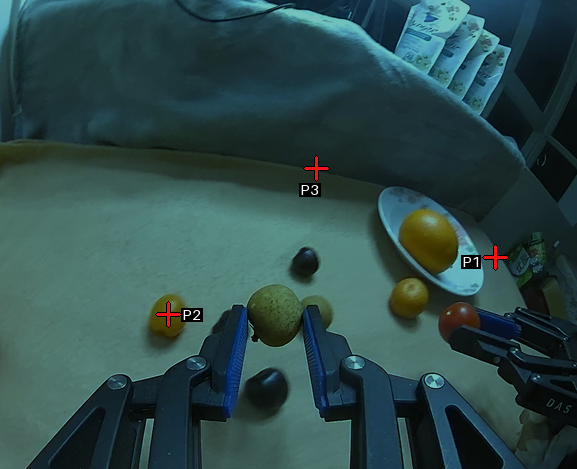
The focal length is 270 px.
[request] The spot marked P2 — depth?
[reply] 14.5 cm.
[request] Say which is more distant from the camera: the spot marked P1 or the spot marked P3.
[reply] The spot marked P1.
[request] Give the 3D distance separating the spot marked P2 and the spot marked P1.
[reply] 54.4 cm.
